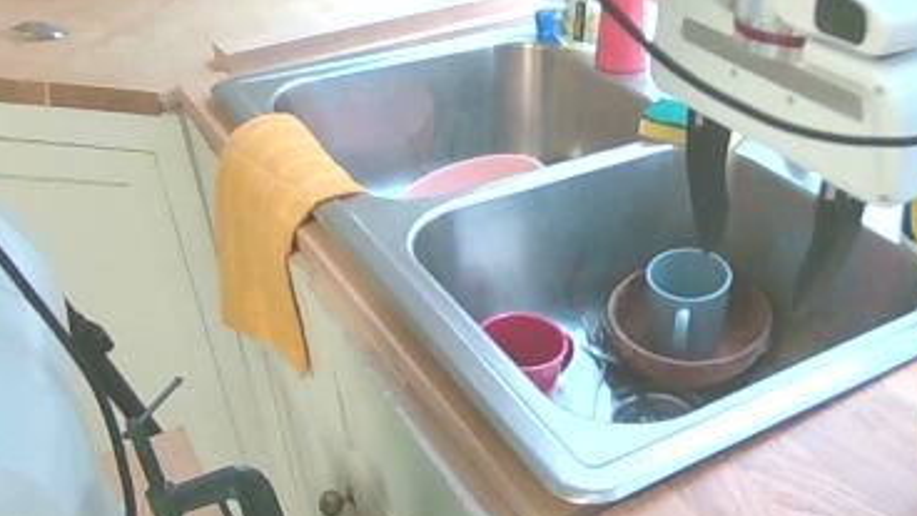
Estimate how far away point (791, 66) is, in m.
0.514
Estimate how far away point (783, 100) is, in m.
0.524
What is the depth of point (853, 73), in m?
0.475
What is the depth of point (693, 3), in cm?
55.7
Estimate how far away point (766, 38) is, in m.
0.503
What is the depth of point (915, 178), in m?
0.483
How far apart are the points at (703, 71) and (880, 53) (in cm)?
14.1
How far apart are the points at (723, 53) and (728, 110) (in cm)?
3.2
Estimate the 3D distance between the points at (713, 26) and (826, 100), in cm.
9.2
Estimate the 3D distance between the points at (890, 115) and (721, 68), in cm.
12.5
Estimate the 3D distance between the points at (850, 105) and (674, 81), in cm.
13.7
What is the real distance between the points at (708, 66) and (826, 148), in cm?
9.6
